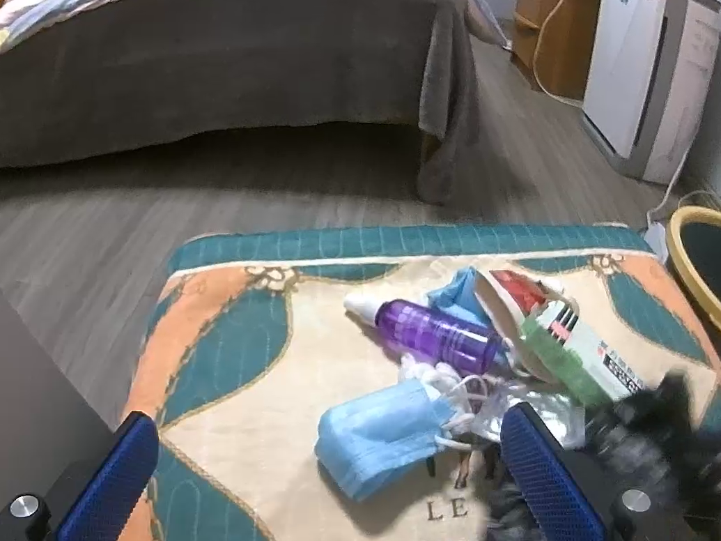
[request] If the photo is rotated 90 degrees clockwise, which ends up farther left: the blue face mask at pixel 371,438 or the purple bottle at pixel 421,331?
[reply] the blue face mask
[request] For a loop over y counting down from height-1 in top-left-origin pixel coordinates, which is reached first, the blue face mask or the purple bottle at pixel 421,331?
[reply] the blue face mask
